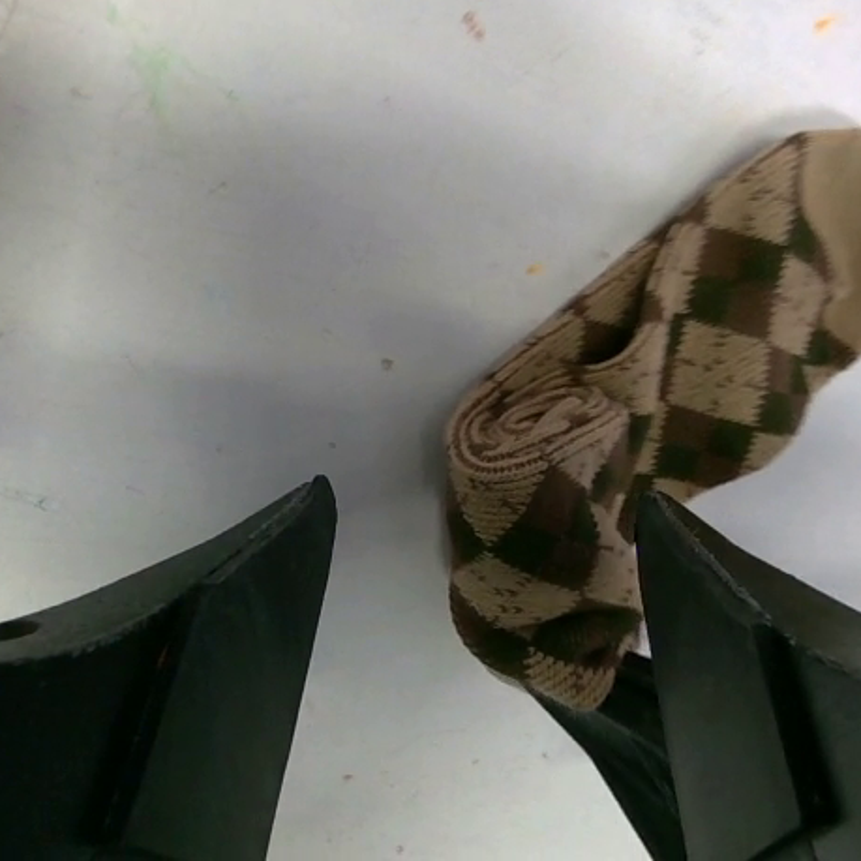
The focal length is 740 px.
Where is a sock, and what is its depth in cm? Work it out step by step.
Location: (679, 368)
Edge pixels: (463, 639), (857, 130)
Span in the image = sqrt((857 - 463)**2 + (639 - 130)**2) = 644 px
Real span ~ 17.6 cm
Distance = focal length * real span / span in the image = 740 * 17.6 / 644 = 20.2 cm
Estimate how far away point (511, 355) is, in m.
0.190
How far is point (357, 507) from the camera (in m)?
0.183
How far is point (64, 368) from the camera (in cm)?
14.0
